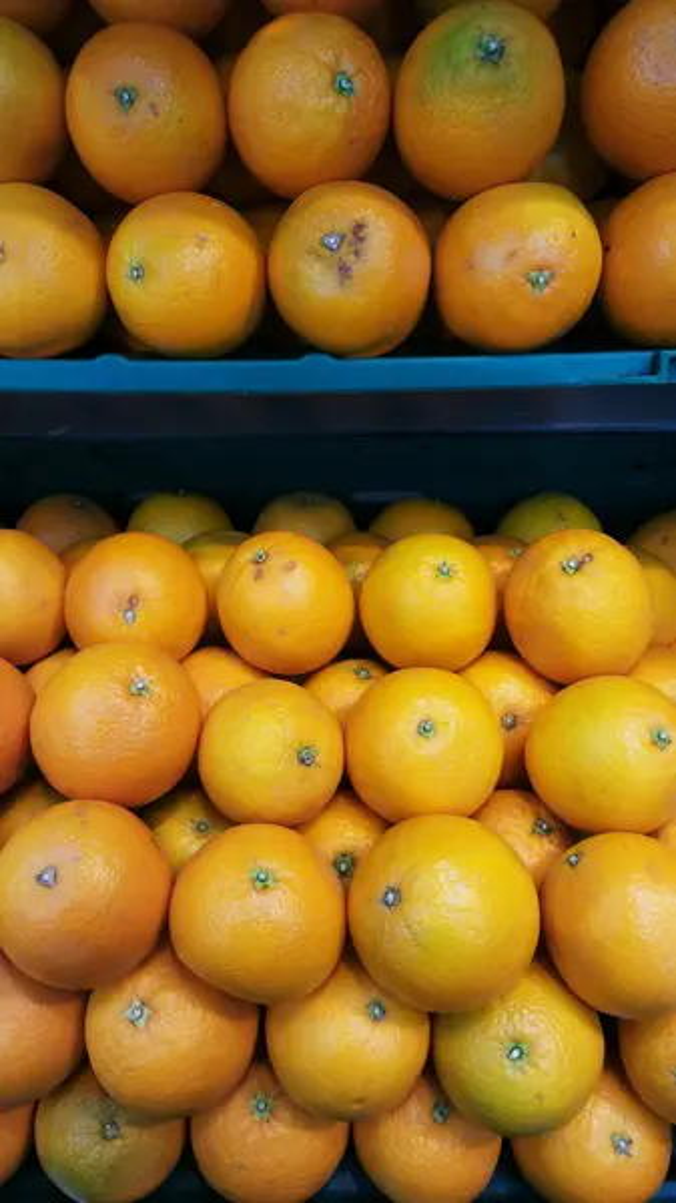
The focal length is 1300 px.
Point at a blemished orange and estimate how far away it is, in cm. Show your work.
Location: (444, 915)
Opposite edges: (392, 829), (494, 997)
Size in the image = sqrt((494 - 392)**2 + (997 - 829)**2) = 197 px
Actual size ~ 8.2 cm
Distance = focal length * actual size / size in the image = 1300 * 8.2 / 197 = 54.1 cm
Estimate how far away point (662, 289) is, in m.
0.572
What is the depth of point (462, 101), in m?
0.562
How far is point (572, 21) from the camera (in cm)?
65.5
